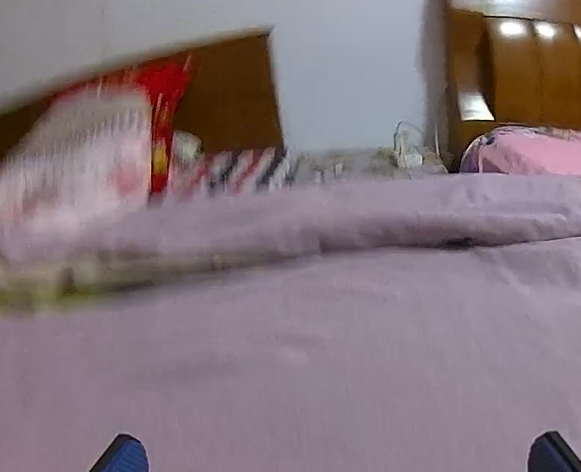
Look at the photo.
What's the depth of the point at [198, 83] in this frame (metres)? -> 1.60
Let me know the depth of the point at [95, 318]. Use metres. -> 0.34
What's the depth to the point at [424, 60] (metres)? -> 1.54
